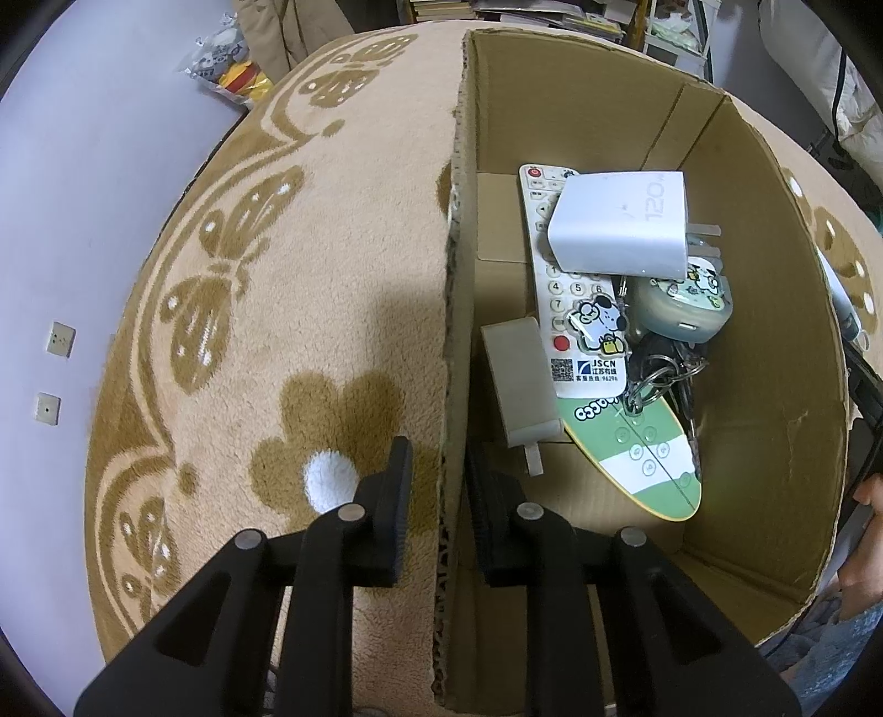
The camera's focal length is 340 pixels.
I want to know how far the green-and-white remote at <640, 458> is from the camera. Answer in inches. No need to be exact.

6 inches

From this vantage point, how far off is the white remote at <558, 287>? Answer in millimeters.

154 millimeters

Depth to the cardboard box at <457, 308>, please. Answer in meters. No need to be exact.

0.07 meters

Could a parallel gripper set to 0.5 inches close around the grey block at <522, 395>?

no

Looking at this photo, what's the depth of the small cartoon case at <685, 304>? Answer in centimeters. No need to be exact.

12 centimeters

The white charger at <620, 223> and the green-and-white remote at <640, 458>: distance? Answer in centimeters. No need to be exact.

11 centimeters

